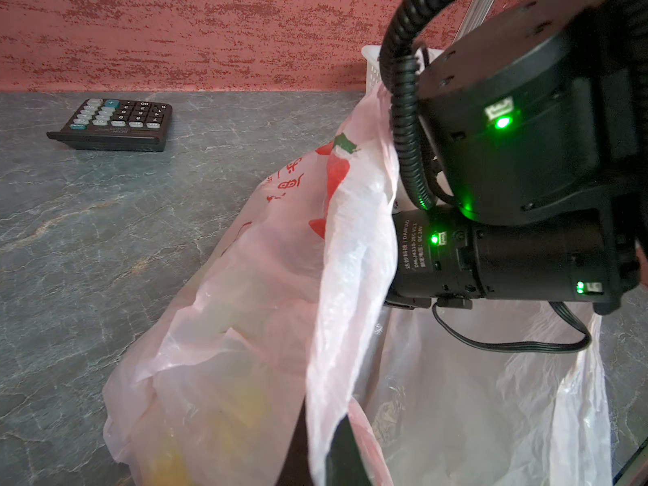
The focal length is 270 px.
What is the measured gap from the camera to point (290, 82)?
1.968ft

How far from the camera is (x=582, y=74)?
0.265 ft

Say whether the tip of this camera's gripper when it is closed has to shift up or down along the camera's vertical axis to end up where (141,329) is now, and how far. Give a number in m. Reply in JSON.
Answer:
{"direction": "down", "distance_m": 0.026}

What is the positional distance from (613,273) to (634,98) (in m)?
0.061

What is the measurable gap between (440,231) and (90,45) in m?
0.588

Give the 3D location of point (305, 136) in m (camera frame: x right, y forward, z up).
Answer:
(-0.035, 0.500, 0.182)

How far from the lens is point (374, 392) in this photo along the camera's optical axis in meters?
0.268

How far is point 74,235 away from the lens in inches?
11.74

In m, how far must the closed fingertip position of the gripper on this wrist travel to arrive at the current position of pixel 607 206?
0.123

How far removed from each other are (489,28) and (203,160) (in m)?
0.391

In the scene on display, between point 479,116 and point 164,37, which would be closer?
point 479,116

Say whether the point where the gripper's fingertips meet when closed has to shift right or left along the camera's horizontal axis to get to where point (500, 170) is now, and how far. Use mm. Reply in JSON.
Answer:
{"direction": "right", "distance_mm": 65}

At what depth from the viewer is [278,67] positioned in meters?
0.566

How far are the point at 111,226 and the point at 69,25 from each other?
326 mm

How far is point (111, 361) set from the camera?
23.9 centimetres

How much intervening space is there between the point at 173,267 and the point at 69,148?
9.40 inches

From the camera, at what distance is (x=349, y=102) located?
0.615 m

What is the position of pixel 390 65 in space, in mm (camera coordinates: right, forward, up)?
(23, 96, 58)

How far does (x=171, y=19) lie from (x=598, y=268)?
0.602m

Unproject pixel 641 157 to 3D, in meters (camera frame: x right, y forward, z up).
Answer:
(0.102, 0.088, 0.026)

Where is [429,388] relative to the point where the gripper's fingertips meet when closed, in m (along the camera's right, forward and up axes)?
(0.110, 0.188, -0.089)

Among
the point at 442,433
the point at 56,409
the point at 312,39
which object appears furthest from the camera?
the point at 312,39

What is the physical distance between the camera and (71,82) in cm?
44.9

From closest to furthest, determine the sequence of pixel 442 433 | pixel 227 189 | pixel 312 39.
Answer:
pixel 442 433 < pixel 227 189 < pixel 312 39

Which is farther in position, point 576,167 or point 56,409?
point 56,409

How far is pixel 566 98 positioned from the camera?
3.26 inches

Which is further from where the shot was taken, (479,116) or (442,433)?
(442,433)
